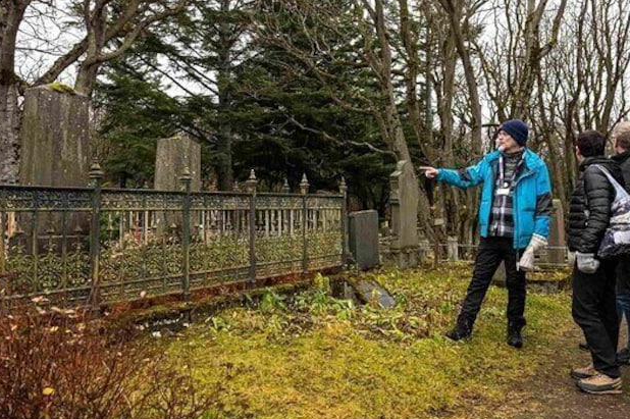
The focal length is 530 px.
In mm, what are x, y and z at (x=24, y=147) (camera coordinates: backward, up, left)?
(-7663, 887, 4087)

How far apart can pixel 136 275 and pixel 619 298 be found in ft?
15.0

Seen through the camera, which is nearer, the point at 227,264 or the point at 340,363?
the point at 340,363

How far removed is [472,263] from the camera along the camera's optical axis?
1118 cm

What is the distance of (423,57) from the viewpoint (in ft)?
61.1

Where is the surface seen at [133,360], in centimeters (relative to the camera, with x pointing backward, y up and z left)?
(-275, -76, 91)

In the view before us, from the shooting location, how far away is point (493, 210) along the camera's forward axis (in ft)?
15.7

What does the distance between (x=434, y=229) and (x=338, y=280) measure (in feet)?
18.7

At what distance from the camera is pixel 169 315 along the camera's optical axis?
5396 mm

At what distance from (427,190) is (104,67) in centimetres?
1476

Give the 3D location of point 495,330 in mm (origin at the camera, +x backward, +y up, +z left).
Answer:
(-5429, -1259, -1885)

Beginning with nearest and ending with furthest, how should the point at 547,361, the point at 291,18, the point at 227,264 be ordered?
the point at 547,361 → the point at 227,264 → the point at 291,18

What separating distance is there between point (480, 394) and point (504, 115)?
440 inches

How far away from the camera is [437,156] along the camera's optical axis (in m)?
13.8

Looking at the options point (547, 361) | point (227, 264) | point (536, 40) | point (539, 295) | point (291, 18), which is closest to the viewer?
point (547, 361)

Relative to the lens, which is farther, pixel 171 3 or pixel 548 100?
pixel 548 100

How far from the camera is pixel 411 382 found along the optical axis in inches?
153

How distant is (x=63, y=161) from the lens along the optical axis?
25.5 feet

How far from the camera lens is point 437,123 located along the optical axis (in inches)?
862

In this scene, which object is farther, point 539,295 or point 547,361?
point 539,295

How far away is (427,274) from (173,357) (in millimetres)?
5860

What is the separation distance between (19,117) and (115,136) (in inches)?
192

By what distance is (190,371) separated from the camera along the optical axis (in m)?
3.82
